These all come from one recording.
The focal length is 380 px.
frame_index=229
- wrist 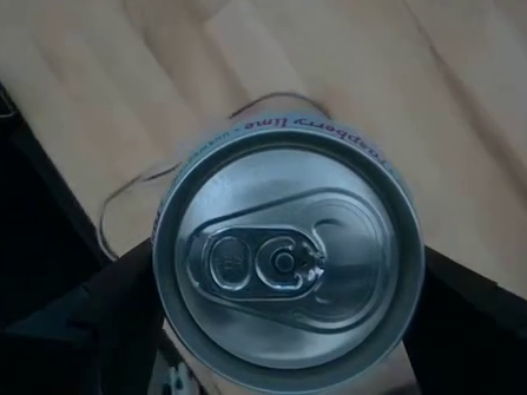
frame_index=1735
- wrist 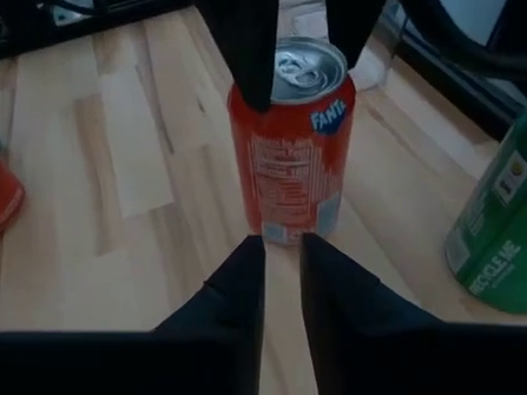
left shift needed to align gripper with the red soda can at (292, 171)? Nope.
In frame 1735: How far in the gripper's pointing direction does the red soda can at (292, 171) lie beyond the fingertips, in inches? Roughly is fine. Roughly 3 in.
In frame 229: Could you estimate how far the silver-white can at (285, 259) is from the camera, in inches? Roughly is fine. Roughly 3 in.
